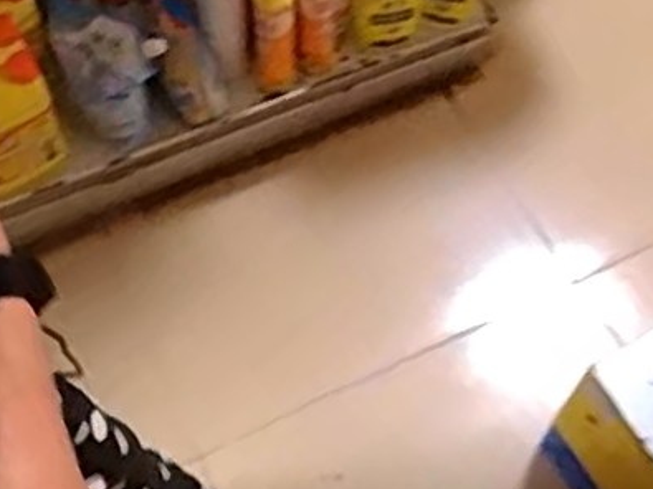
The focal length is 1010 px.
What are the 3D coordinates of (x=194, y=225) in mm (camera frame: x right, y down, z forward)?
(-212, -32, 1603)

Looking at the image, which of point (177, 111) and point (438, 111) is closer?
point (177, 111)

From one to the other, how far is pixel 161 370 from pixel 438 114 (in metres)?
0.622

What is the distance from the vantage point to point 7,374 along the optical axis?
39.3 cm

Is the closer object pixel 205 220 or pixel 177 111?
pixel 177 111

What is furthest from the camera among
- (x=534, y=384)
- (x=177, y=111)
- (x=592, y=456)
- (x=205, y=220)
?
(x=534, y=384)

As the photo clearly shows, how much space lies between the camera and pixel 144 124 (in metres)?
1.392

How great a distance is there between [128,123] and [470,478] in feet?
2.366

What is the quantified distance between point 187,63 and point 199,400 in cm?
58.9

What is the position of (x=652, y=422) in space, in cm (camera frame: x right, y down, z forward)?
(35.0, 18.8, 113.9)

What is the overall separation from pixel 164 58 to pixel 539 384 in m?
0.903

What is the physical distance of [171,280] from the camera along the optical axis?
160.3cm

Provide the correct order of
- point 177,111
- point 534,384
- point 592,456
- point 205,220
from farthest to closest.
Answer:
1. point 534,384
2. point 205,220
3. point 177,111
4. point 592,456

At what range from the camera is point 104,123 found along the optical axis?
1.357 metres

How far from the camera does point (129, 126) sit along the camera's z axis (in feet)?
4.537

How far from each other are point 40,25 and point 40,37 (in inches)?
0.62

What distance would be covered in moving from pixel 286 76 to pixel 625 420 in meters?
0.660

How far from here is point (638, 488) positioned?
1187 mm

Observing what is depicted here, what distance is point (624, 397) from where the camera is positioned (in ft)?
3.805

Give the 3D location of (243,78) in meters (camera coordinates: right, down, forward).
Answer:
(-0.122, -0.244, 1.450)

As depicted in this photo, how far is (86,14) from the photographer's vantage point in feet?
4.216

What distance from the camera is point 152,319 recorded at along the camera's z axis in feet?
5.264

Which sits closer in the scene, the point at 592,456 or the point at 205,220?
the point at 592,456
